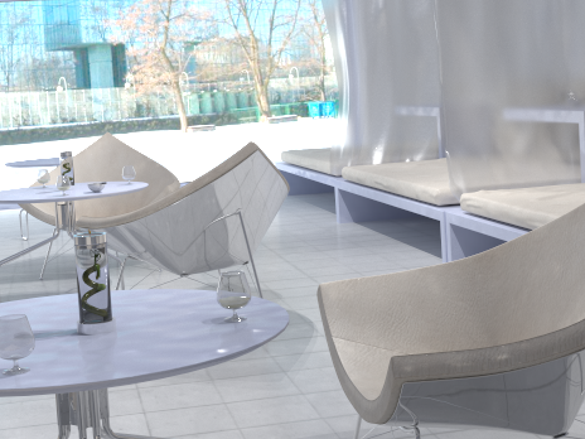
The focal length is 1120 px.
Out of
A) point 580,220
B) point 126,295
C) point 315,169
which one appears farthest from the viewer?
point 315,169

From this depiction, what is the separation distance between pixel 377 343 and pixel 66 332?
2.87ft

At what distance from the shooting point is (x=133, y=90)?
39.1ft

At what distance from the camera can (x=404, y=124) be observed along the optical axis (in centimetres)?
783

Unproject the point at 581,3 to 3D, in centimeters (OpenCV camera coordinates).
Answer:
(147, -110, 563)

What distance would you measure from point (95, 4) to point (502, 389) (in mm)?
10266

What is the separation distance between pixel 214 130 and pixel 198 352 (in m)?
10.3

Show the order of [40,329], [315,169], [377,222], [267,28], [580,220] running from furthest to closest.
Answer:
1. [267,28]
2. [315,169]
3. [377,222]
4. [580,220]
5. [40,329]

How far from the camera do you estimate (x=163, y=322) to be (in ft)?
7.18

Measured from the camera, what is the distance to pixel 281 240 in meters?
7.09

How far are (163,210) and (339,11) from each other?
3.55 meters

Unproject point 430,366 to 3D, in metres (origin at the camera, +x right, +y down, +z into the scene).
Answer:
(0.25, 0.27, 2.06)

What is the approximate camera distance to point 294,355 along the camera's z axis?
4.10 metres

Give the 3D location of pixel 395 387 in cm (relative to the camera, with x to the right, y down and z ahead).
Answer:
(19, 31, 208)

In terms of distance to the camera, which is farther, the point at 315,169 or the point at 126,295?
the point at 315,169

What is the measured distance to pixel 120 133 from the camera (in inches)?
470

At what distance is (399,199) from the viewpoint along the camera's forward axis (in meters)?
6.33

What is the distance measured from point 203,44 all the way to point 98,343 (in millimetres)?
10227

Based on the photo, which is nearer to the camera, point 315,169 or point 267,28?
point 315,169

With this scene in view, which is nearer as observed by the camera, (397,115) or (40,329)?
(40,329)

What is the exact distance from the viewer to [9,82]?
458 inches

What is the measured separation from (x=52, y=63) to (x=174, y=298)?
9.73 metres

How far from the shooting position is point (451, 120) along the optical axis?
5585 mm
